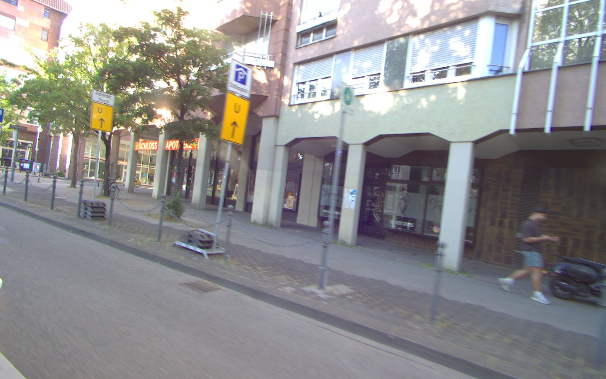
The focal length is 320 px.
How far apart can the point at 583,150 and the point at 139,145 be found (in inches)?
912

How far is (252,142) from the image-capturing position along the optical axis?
18.0m

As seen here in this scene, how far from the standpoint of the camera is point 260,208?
1274 centimetres

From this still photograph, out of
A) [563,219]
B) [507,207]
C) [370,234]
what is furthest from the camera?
[370,234]

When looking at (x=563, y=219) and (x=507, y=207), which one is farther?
(x=507, y=207)

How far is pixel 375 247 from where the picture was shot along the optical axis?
10039mm

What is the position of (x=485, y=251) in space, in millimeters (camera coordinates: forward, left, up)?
(9599, -5488, -1811)

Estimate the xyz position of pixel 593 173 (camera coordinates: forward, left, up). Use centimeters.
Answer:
(813, -736, 39)

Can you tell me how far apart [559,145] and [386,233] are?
584 centimetres

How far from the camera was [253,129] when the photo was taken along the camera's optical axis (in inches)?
683

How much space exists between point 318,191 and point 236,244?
6.96 meters

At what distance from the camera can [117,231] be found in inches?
307

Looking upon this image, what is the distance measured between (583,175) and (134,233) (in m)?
11.4

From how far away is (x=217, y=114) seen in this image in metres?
15.3

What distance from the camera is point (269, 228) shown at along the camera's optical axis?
475 inches

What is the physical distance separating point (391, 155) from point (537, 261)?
6.10 meters

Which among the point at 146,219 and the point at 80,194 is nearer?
the point at 146,219

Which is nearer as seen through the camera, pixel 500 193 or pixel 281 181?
pixel 500 193

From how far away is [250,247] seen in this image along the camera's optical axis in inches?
305

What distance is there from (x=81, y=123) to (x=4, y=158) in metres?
43.4

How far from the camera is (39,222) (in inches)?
328

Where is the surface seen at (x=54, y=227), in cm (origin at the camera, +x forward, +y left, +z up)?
(797, 622, -93)

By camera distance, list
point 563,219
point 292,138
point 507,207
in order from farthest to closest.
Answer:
point 292,138
point 507,207
point 563,219
